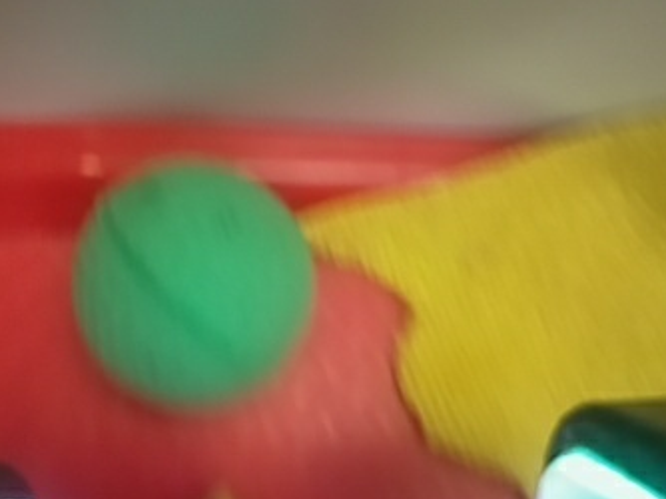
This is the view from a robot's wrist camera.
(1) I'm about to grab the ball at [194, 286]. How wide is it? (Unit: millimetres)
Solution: roughly 38 millimetres
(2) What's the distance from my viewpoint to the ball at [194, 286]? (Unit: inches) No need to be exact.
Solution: Roughly 4 inches.
